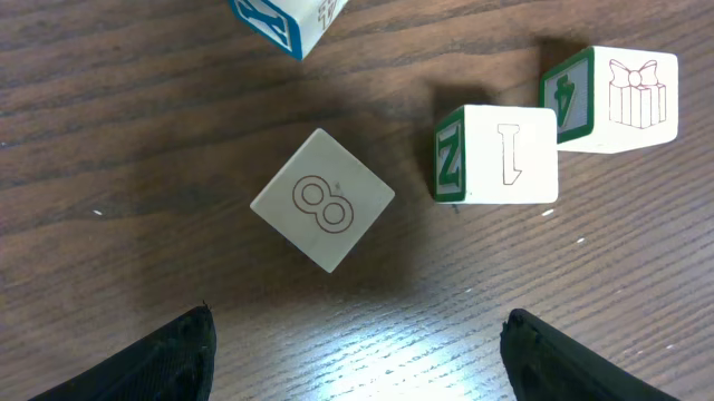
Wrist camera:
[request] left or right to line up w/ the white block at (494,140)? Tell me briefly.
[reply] To center on the white block at (494,140), the arm must translate right.
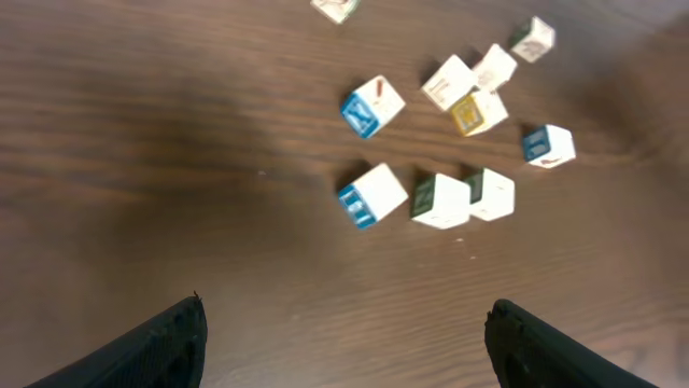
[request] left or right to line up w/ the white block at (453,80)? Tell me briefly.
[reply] To center on the white block at (453,80), the arm must translate right.
